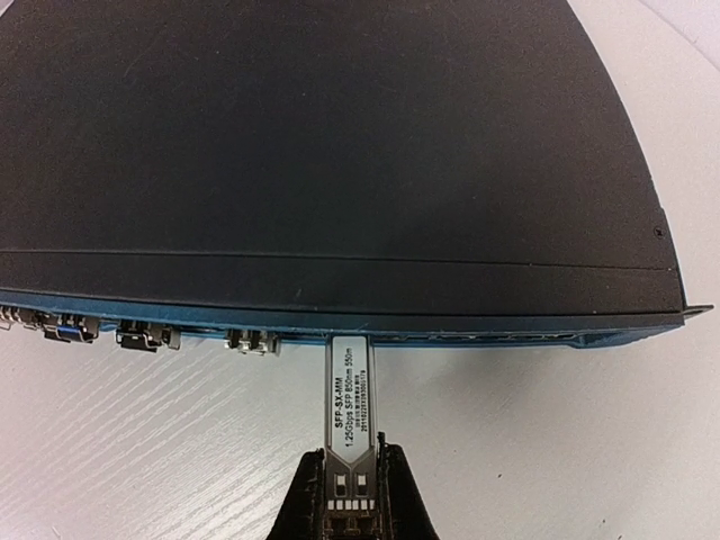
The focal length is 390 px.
### Which is further off, the spot at column 330, row 336 or the spot at column 560, row 347?
The spot at column 560, row 347

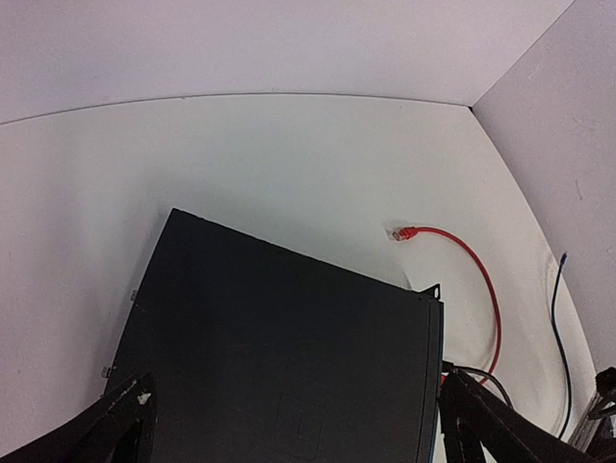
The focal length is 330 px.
### Which is further off, the spot at column 158, row 439 or the spot at column 470, row 287?
The spot at column 470, row 287

